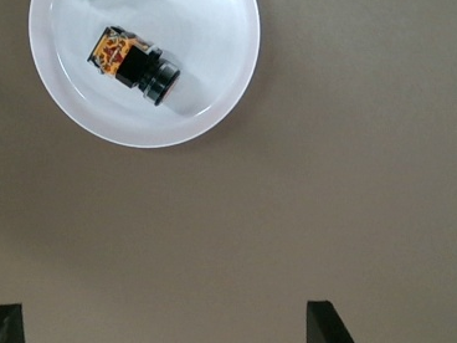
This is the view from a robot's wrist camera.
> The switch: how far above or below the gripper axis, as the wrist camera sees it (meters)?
up: 0.093m
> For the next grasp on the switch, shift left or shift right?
left
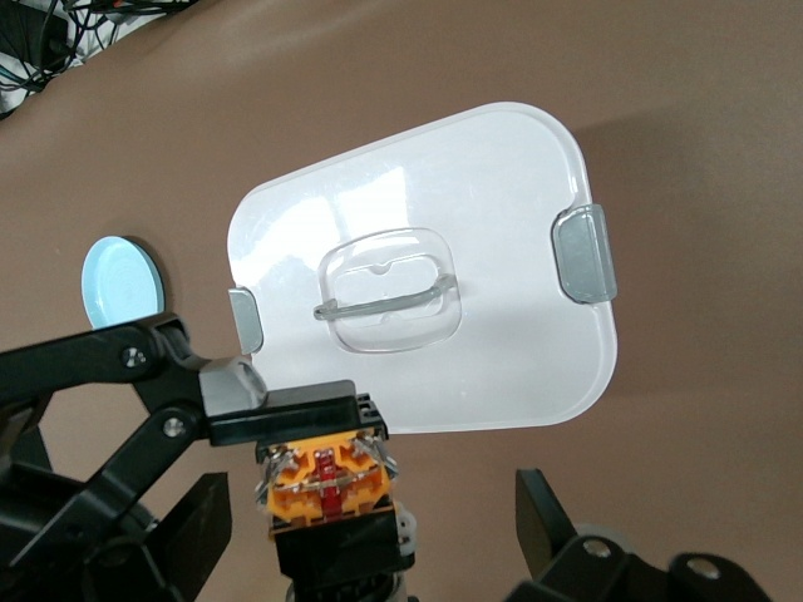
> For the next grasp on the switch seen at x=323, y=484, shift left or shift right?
left
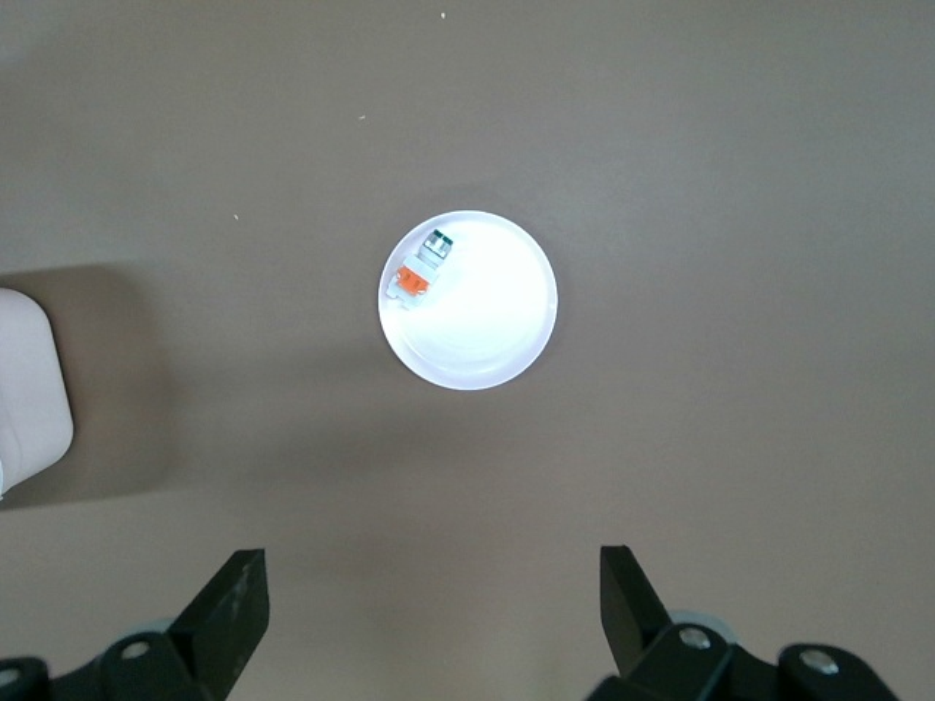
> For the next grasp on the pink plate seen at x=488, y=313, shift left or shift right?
right
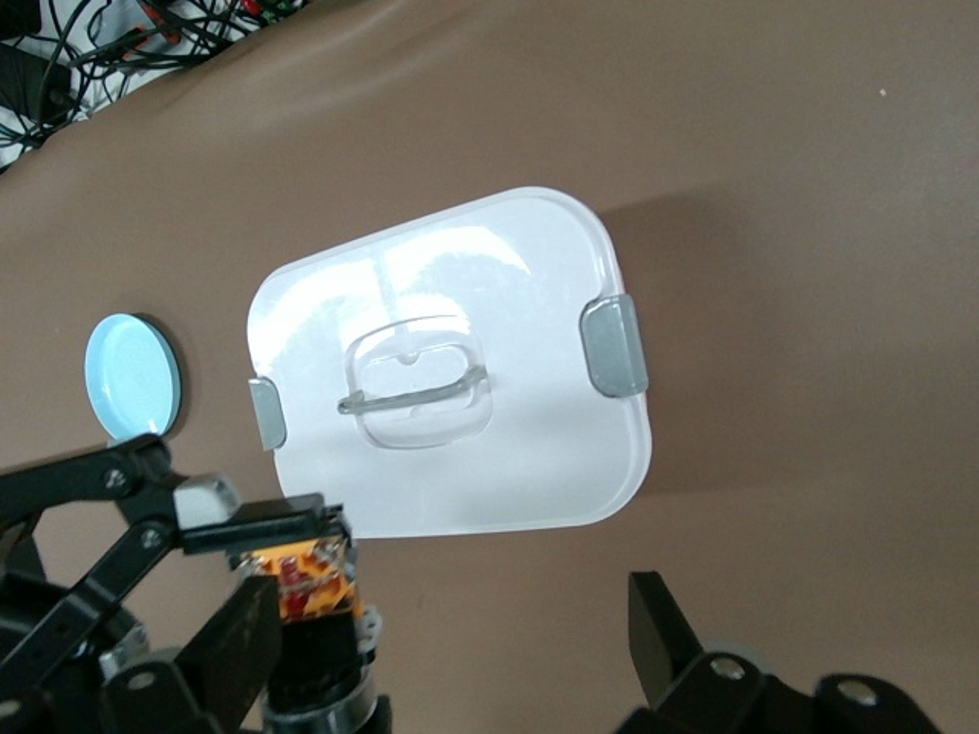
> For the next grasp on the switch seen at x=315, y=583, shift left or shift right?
left
